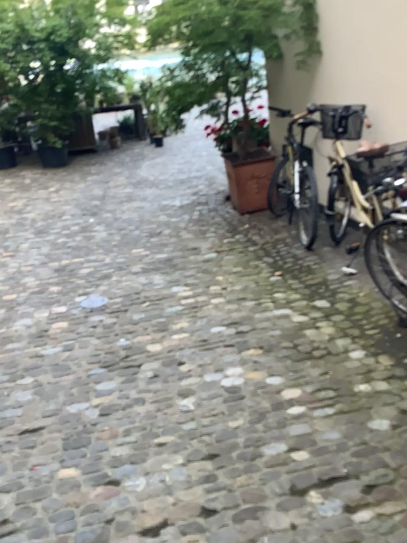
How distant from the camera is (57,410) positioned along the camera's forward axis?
10.1 ft

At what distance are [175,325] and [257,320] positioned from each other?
50cm

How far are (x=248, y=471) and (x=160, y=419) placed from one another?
567 millimetres

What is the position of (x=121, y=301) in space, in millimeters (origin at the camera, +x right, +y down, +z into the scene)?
(-564, 207, 4408)

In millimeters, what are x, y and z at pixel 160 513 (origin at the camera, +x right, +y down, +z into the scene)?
(-150, 851, 2310)

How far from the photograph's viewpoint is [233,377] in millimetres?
3231

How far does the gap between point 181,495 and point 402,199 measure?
6.03 ft

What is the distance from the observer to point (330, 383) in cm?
307

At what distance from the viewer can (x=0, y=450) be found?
2810 mm

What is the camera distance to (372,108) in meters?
4.59

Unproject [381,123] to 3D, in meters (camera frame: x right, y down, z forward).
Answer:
(1.29, -1.07, 4.50)

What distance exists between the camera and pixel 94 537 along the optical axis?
87.7 inches

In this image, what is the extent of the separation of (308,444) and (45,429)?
1181 mm

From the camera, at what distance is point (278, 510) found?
226cm

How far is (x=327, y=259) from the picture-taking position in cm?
485

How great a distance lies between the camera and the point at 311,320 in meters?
3.82
